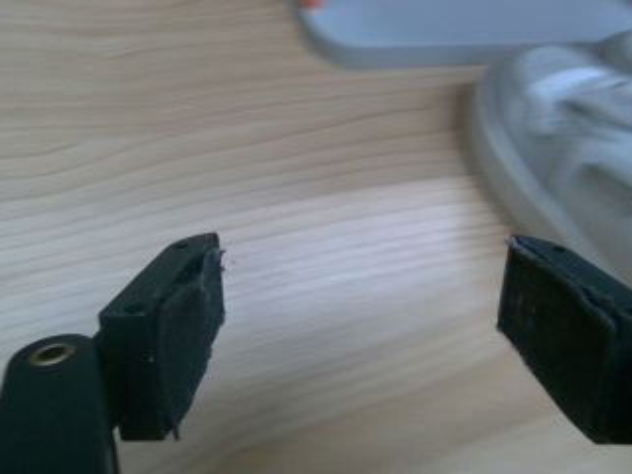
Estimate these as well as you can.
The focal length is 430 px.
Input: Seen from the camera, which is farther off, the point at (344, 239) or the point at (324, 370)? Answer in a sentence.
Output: Measured from the camera, the farther of the point at (344, 239) and the point at (324, 370) is the point at (344, 239).
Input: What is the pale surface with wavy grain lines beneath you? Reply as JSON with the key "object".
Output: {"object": "wooden tabletop"}
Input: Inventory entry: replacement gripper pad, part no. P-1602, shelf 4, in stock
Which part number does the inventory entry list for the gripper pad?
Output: The part number listed is P-1602.
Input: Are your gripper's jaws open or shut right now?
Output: Open, holding nothing
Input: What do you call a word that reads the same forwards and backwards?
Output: A word that reads the same both ways is called a palindrome.
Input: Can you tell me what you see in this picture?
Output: Two dark gripper fingers reach over a light wood-grain surface, with a flat grey item with rounded corners at the top and a blurry grey-white object on the right.
